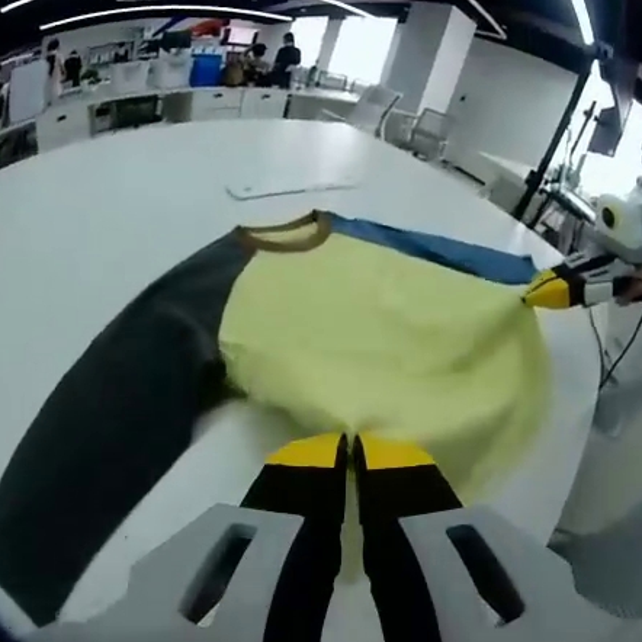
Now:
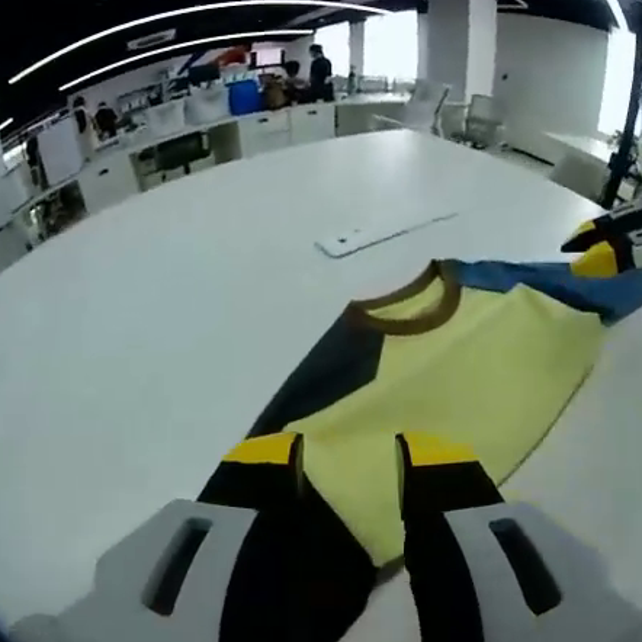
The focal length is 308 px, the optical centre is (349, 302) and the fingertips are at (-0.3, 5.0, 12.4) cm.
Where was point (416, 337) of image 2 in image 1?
[281, 254]
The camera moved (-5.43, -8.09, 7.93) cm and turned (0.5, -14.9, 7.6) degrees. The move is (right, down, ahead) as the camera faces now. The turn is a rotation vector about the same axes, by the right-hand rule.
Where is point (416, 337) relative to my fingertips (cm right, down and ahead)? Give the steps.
Match in image 1: (281, 254)
Lens distortion: small
Without the rotation = (281, 254) rotated by (-0.5, 14.9, -7.6) degrees = (357, 262)
Parallax in y = 262 - 337 = -75 px
Pixels from centre = 262 - 302 = -40 px
Depth = (focal length * move down - pixels from centre * move ahead) / parallax = (308 * (-8.09) - (-40) * 7.93) / (-75) = (-2491.72 - (-317.2)) / (-75) = -2174.52 / (-75) = 29.0 cm
Right of the camera ≈ 6.4 cm
Down from the camera ≈ 3.4 cm
Offset = (right, down, depth) - fingertips = (6.4, 3.4, 29.0) - (-0.3, 5.0, 12.4) = (6.7, -1.6, 16.6) cm
Between the fingers? no
